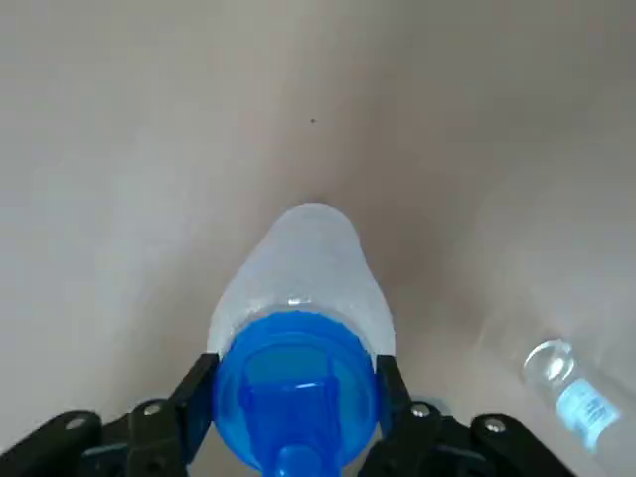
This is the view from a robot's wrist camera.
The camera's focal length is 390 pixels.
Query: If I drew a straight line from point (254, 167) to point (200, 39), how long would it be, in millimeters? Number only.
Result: 125
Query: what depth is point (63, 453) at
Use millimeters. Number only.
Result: 89
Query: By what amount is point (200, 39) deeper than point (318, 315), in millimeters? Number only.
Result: 208
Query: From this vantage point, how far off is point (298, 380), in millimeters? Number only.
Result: 126
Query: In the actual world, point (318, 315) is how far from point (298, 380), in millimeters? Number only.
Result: 26
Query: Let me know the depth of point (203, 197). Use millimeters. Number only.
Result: 381
